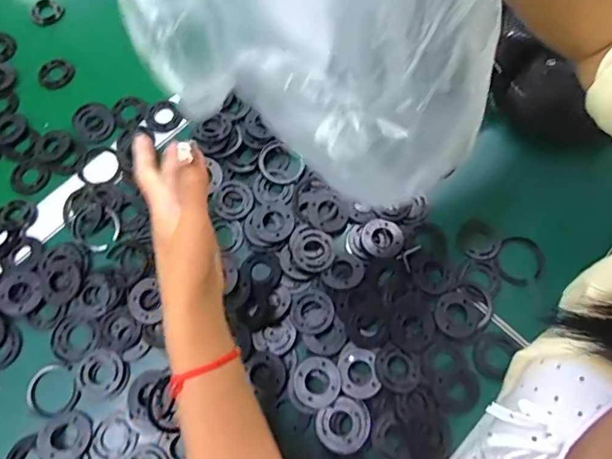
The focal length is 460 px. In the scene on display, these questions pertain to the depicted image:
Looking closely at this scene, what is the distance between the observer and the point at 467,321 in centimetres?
45.6

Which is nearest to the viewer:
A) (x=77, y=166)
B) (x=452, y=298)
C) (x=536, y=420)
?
(x=536, y=420)

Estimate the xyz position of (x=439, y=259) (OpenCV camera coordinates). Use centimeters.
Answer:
(13.9, 3.1, 47.6)

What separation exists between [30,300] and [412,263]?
0.39 metres

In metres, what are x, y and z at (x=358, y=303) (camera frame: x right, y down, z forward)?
(0.052, 0.073, 0.460)

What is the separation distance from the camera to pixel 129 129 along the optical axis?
1.823 ft

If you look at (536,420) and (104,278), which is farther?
(104,278)

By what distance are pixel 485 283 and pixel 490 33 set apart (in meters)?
0.28

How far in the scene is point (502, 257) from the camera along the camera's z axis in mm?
478

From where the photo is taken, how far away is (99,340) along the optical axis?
1.530ft

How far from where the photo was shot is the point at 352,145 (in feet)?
1.01

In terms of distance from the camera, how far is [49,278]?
0.48 metres

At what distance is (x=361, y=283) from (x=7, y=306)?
0.35 metres

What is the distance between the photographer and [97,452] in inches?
17.23

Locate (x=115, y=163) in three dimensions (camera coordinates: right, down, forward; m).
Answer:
(-0.218, -0.076, 0.535)

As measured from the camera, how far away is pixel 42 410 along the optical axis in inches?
17.73

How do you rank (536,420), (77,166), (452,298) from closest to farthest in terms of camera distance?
(536,420) < (452,298) < (77,166)

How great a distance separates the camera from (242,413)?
0.35m

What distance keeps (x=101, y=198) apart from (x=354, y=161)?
1.074 ft

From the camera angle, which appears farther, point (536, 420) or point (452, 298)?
point (452, 298)

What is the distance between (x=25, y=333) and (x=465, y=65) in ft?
1.55

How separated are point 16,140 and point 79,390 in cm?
30.6

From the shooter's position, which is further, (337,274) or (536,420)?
(337,274)
